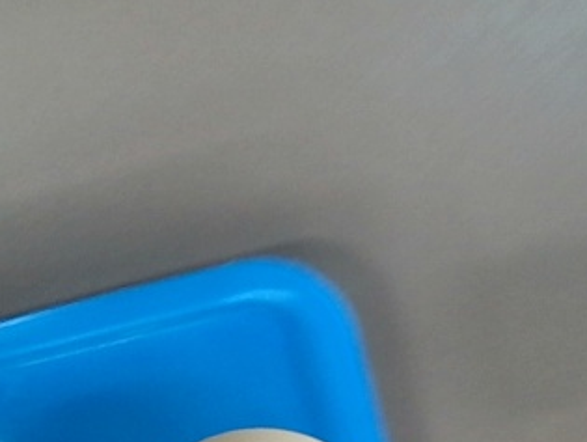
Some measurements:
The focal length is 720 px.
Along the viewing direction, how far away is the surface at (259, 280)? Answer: 0.27 meters
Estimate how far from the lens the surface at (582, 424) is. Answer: 0.30 meters
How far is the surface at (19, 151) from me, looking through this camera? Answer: 0.30 meters
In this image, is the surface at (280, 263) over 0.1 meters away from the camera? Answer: yes
